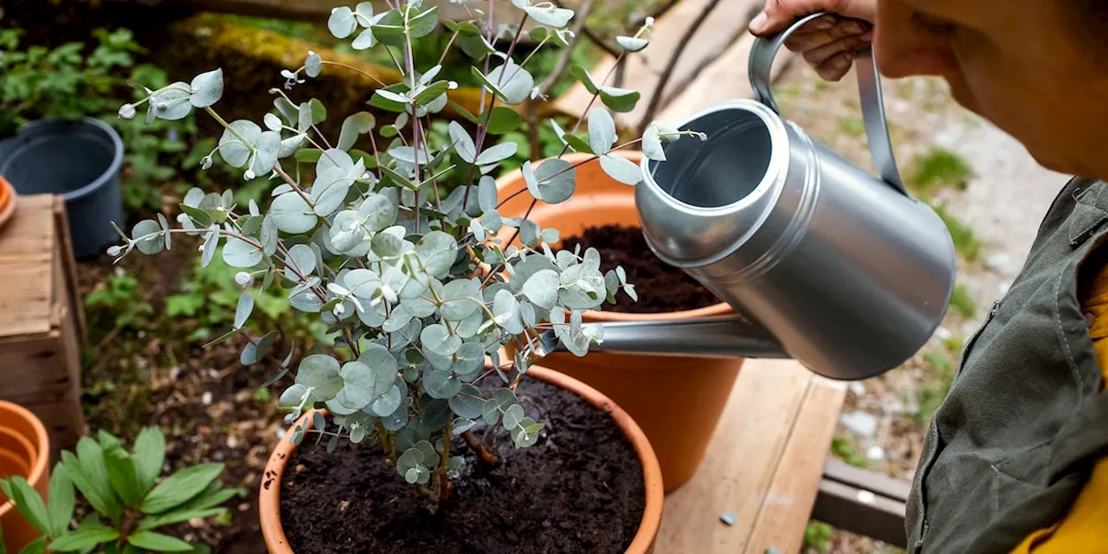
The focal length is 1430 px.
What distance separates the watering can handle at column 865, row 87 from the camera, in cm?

88.1 cm

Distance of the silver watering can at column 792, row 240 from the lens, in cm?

81.9 cm

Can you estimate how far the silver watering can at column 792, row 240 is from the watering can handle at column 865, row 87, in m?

0.126 m

